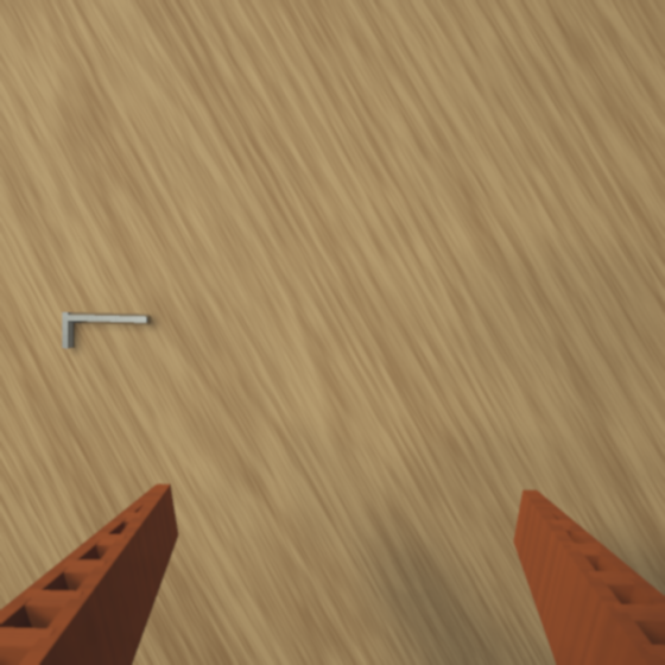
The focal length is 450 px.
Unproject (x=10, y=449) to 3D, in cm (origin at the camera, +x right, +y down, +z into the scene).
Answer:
(-15.2, 5.5, 21.4)

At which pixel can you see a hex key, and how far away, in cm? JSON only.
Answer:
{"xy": [99, 320], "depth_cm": 20.1}

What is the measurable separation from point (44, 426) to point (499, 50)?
0.255 m

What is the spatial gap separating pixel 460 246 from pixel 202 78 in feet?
0.431

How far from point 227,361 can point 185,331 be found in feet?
0.075

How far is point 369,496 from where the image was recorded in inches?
7.51

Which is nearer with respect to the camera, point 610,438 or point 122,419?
point 610,438

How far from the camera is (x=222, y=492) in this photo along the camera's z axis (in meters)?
0.200

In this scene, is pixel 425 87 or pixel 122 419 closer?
pixel 425 87

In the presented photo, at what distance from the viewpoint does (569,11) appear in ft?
0.571

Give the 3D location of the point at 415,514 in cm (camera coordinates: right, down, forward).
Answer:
(3.4, 7.6, 18.8)

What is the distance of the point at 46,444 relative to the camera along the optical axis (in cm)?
21.1

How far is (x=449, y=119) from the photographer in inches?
7.14

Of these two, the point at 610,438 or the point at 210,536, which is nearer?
the point at 610,438

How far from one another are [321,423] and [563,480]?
9.9 cm

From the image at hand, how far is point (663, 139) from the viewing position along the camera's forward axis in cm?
17.1

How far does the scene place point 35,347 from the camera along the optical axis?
0.210 m

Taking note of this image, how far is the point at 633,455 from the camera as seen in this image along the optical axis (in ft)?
0.577
